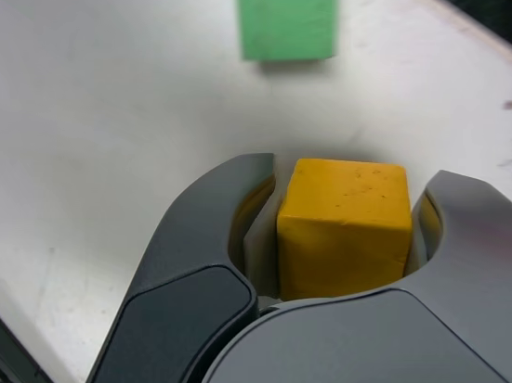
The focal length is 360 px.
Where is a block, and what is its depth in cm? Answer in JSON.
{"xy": [287, 17], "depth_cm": 14.4}
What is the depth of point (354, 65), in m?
0.186
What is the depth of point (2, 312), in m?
0.311
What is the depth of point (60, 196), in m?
0.241
